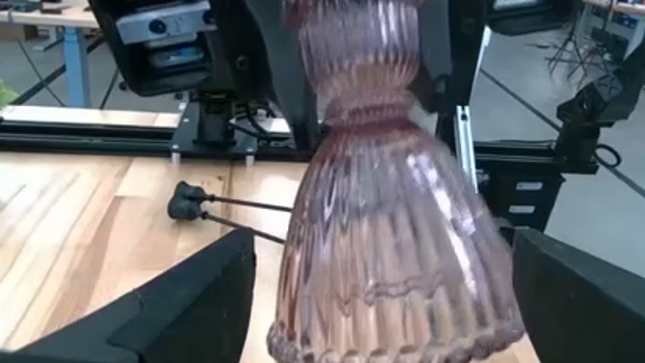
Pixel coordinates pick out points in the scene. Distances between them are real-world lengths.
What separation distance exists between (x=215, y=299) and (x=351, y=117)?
2.94 inches

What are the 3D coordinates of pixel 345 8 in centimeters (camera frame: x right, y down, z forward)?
(0.6, -4.6, 13.3)

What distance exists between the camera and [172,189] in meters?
0.680

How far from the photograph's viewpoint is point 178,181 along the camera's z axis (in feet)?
2.290

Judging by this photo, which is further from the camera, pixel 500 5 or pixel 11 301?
pixel 11 301

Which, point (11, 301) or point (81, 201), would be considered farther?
point (81, 201)

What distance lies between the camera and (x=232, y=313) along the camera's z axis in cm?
9.0

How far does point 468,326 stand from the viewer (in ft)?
0.352

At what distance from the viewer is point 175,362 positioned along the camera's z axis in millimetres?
68

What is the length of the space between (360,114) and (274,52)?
4.3cm

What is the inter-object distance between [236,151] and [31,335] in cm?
38.6

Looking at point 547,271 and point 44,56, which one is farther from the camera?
point 44,56

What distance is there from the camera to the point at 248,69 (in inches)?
6.80

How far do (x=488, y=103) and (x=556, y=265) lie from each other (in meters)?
4.141

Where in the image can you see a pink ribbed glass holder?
[384, 178]

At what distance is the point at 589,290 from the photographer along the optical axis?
78 millimetres

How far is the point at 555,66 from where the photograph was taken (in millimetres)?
4973

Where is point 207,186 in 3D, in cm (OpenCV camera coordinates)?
(-15.5, 0.6, 69.6)
